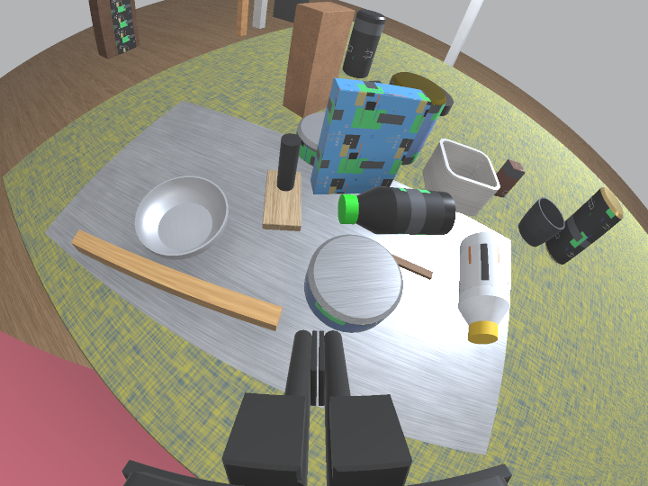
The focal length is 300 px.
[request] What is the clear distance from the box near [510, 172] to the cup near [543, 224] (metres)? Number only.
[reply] 0.042
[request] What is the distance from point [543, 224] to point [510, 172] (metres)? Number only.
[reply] 0.087
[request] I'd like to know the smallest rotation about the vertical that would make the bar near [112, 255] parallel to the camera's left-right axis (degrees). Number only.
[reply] 14
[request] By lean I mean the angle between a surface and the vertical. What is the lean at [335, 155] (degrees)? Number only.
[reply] 0
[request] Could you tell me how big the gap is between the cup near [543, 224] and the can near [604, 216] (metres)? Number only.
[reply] 0.006
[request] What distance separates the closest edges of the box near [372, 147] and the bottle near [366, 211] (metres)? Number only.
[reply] 0.018
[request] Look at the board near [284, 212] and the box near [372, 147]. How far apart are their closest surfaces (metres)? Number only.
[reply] 0.012
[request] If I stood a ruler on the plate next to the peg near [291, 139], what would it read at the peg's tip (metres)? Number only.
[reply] 0.064
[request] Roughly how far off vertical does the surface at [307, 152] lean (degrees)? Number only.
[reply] 0
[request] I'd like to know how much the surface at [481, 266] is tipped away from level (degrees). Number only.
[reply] 41
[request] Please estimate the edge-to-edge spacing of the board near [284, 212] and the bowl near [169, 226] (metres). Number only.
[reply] 0.035
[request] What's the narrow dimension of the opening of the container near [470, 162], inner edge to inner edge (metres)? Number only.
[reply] 0.066
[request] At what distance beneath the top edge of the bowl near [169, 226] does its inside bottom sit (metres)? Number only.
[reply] 0.023
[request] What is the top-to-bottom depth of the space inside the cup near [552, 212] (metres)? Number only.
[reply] 0.048
